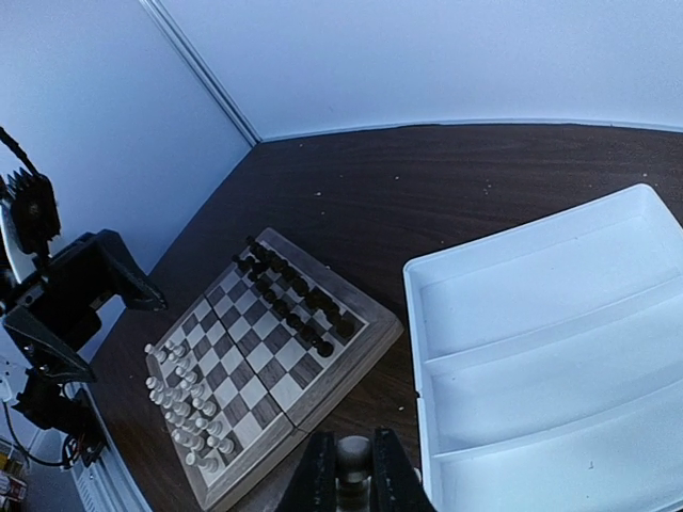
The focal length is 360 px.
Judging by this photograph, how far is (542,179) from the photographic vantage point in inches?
15.31

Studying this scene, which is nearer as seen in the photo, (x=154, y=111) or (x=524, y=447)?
(x=524, y=447)

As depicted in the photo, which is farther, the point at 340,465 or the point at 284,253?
the point at 284,253

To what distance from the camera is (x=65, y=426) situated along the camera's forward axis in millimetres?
441

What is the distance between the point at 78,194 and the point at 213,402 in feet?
1.87

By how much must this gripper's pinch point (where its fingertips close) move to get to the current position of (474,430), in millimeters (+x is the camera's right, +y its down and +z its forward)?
(101, 88, 163)

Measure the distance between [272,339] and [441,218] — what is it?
24.4 centimetres

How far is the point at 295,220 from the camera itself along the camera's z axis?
57.3 centimetres

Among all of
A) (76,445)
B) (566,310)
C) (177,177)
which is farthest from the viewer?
(177,177)

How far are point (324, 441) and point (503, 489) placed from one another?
0.22 metres

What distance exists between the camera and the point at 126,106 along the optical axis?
0.67 metres

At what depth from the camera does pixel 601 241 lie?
0.979ft

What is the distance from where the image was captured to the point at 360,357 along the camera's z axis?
0.33m

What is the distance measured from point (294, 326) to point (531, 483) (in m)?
0.26

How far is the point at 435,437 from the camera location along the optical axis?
256 mm

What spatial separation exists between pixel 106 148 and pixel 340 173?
0.53 metres

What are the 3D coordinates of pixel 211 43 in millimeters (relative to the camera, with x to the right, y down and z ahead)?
(-312, -484, 699)

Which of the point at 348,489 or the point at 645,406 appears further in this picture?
the point at 645,406

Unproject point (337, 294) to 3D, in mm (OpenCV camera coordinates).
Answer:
(-10, 45, 392)

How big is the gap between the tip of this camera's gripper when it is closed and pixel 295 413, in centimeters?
25.1

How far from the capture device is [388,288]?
39.7cm

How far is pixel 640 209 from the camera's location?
28.2 centimetres

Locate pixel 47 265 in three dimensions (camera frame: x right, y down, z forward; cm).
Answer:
(-22.6, 0.9, 20.8)

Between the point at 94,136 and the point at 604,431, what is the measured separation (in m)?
0.94

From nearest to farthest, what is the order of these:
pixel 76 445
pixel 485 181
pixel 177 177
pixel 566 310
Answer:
pixel 566 310, pixel 485 181, pixel 76 445, pixel 177 177

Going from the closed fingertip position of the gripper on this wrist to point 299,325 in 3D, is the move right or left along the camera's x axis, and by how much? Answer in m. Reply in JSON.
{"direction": "left", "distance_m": 0.049}

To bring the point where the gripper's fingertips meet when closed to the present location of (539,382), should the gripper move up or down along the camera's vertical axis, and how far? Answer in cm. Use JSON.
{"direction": "down", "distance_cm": 5.1}
